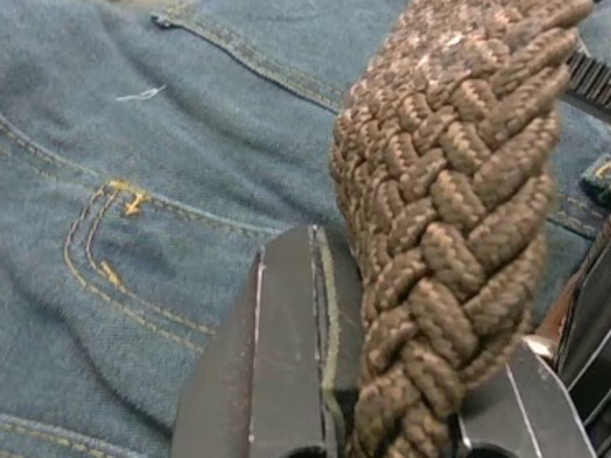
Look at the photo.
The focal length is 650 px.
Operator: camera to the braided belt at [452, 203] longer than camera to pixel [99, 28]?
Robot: Nope
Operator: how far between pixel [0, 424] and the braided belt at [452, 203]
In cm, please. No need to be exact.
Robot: 15 centimeters
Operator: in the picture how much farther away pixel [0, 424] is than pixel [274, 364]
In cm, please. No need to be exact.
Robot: 10 centimeters
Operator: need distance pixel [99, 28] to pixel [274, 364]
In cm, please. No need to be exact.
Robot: 25 centimeters
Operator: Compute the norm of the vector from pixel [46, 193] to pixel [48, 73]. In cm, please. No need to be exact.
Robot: 6 centimeters
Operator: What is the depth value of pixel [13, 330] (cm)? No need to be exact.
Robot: 18 centimeters
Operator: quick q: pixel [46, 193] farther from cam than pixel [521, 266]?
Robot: Yep
